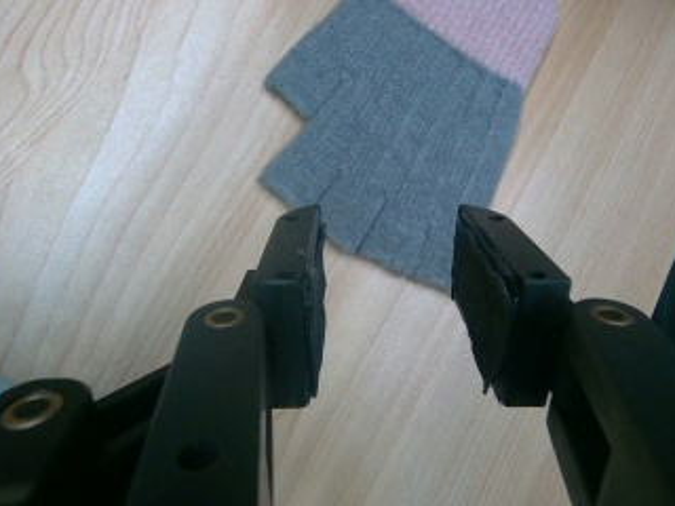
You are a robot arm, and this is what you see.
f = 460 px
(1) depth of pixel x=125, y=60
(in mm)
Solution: Looks like 187 mm.
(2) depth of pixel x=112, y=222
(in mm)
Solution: Looks like 177 mm.
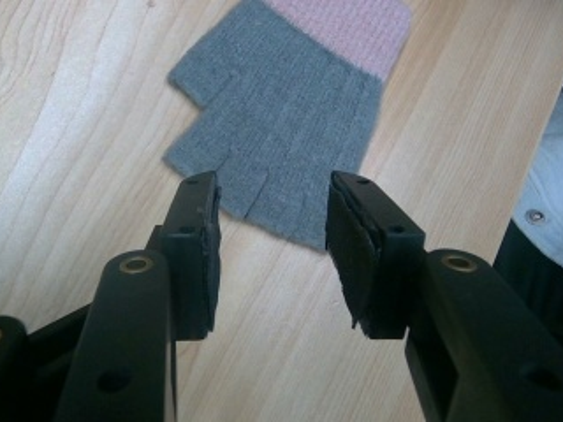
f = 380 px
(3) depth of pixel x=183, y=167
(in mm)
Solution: Looks like 180 mm.
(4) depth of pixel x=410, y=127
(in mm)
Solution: Looks like 225 mm.
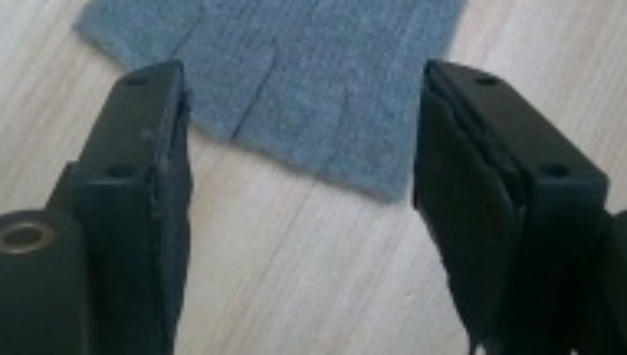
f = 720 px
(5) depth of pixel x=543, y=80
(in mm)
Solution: Looks like 210 mm.
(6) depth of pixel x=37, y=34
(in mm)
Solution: Looks like 174 mm.
